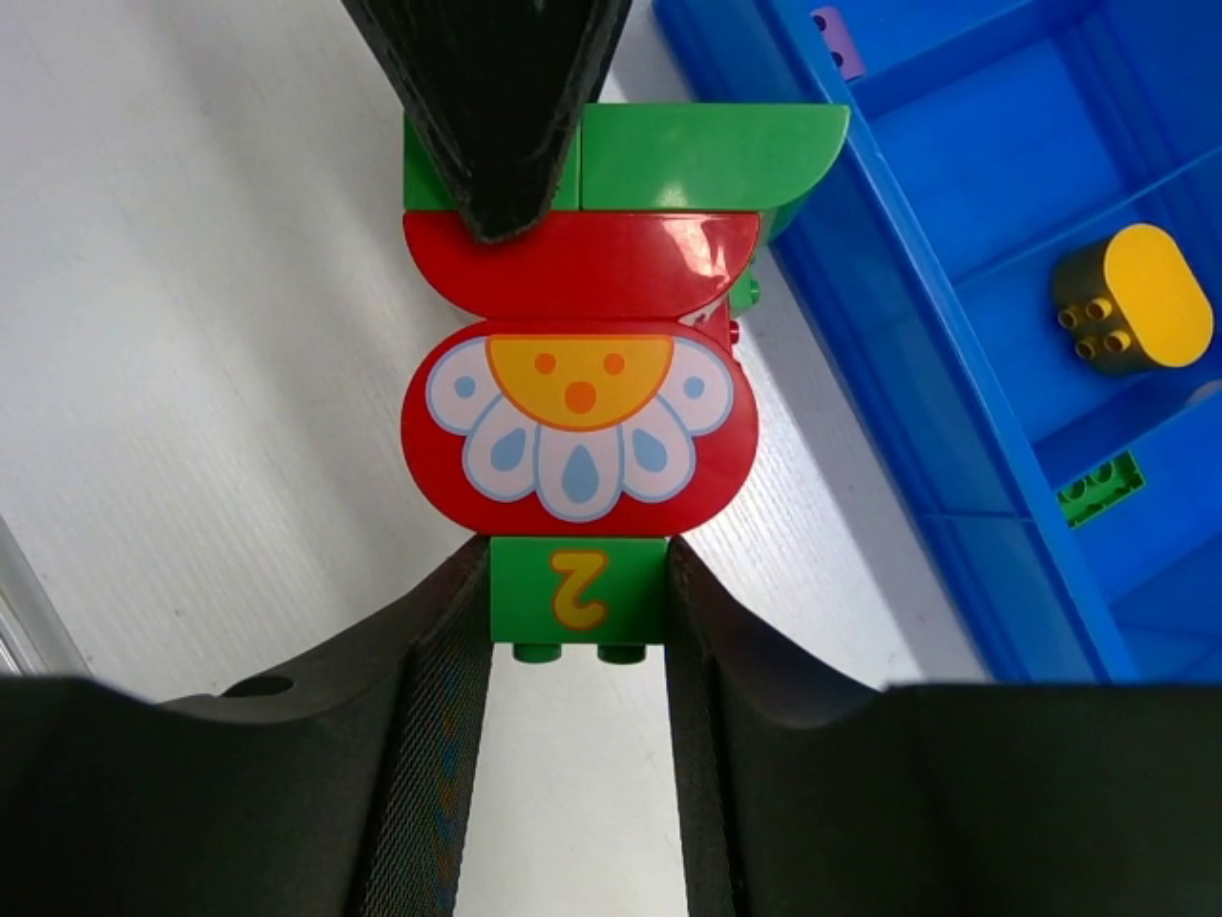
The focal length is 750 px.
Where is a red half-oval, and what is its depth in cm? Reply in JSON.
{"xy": [587, 262], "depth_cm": 13.0}
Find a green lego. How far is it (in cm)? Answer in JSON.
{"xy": [562, 591], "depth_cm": 13.2}
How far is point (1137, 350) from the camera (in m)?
0.31
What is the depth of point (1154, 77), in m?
0.32
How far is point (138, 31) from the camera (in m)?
0.28
